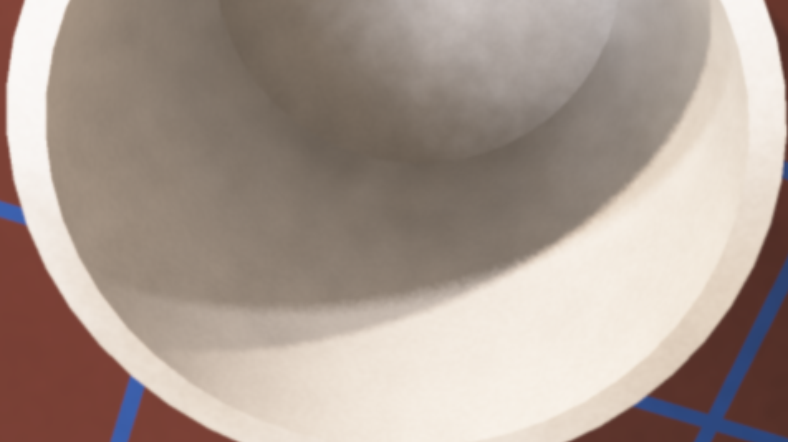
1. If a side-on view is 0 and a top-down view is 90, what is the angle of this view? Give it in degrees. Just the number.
64
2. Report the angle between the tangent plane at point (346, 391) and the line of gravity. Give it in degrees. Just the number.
1
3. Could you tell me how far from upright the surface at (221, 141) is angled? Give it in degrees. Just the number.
5
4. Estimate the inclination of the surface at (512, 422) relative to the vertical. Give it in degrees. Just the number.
2
